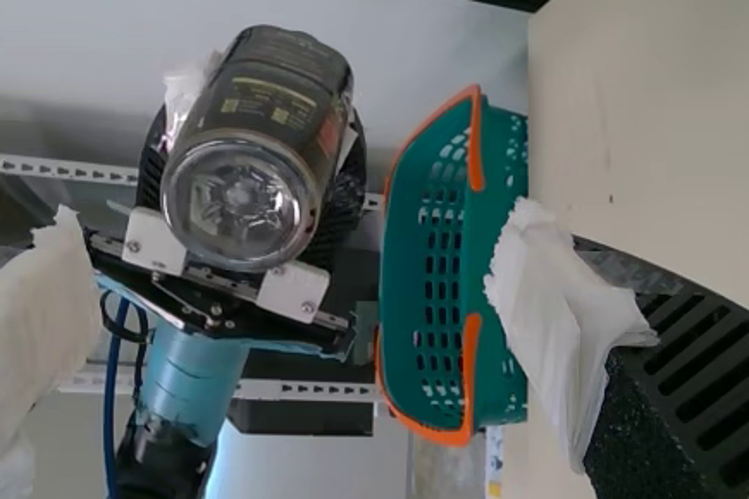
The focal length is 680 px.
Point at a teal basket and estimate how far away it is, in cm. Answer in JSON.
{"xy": [433, 179], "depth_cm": 92.7}
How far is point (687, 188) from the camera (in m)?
0.471
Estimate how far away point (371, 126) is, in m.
1.222
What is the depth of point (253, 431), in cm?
132.2
